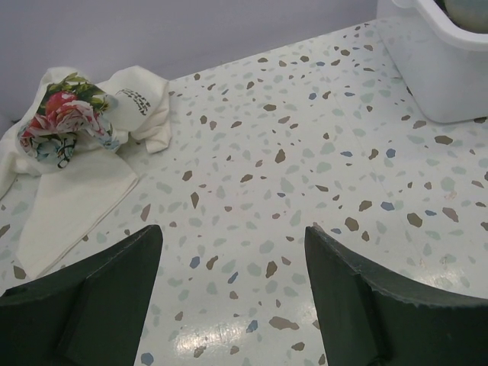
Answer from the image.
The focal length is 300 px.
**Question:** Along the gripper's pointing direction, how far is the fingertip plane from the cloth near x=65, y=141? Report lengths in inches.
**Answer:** about 10.3 inches

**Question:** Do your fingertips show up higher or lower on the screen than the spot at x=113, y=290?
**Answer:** higher

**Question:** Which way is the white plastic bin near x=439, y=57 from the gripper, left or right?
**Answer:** right

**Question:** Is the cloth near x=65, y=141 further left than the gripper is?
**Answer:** yes

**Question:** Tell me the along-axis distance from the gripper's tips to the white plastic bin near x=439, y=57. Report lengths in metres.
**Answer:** about 0.245 metres

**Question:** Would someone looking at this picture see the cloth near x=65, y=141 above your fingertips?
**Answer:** yes

